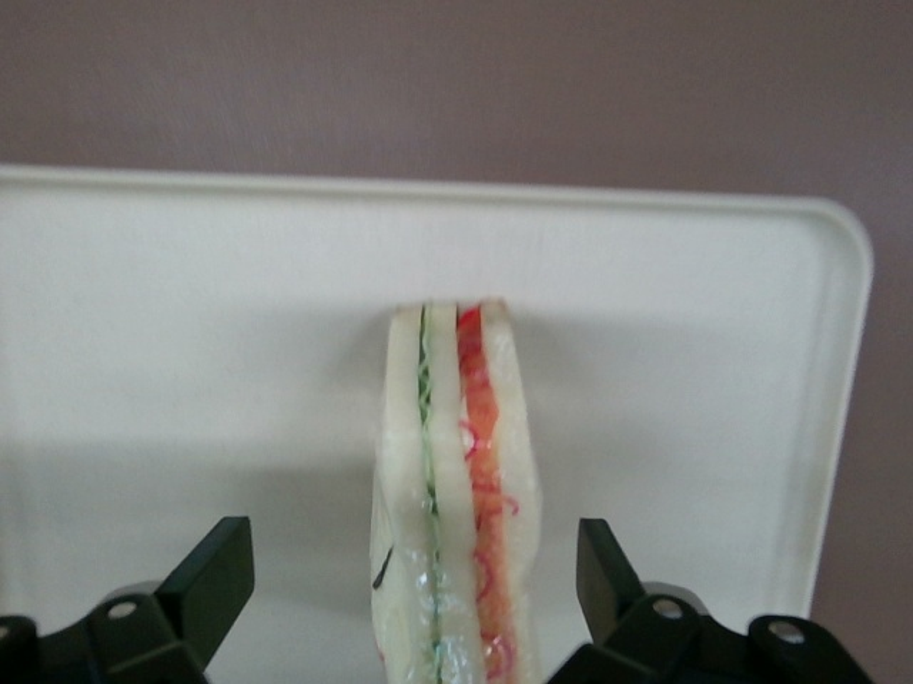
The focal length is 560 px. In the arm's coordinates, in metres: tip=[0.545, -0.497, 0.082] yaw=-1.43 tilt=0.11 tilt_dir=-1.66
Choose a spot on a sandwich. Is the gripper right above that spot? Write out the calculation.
Sandwich: pixel (454, 485)
Spot straight below the gripper: (419, 525)
Offset right in the picture ≈ 0.011 m
Offset up in the picture ≈ 0.012 m
Picture right, in the arm's axes = (cos(yaw), sin(yaw)) = (cos(-1.43), sin(-1.43)) = (0.140, -0.990)
Picture up, in the arm's axes = (-sin(yaw), cos(yaw)) = (0.990, 0.140)
Move = offset right × picture right + offset up × picture up = 0.011 × (0.140, -0.990) + 0.012 × (0.990, 0.140) = (0.013, -0.009) m
New position = tip + move = (0.545, -0.497) + (0.013, -0.009) = (0.558, -0.506) m
Length of the move = √(0.013² + (-0.009)²) = 0.016 m
Lined up (within 0.02 m)? 0.016 < 0.02, so yes
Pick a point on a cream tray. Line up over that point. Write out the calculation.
Cream tray: pixel (214, 356)
Spot straight below the gripper: (419, 525)
Offset right in the picture ≈ -0.079 m
Offset up in the picture ≈ 0.039 m
Picture right, in the arm's axes = (cos(yaw), sin(yaw)) = (cos(-1.43), sin(-1.43)) = (0.140, -0.990)
Picture up, in the arm's axes = (-sin(yaw), cos(yaw)) = (0.990, 0.140)
Move = offset right × picture right + offset up × picture up = -0.079 × (0.140, -0.990) + 0.039 × (0.990, 0.140) = (0.028, 0.084) m
New position = tip + move = (0.545, -0.497) + (0.028, 0.084) = (0.573, -0.413) m
Length of the move = √(0.028² + 0.084²) = 0.089 m
Lined up already (within 0.02 m)? 0.089 ≥ 0.02, so no
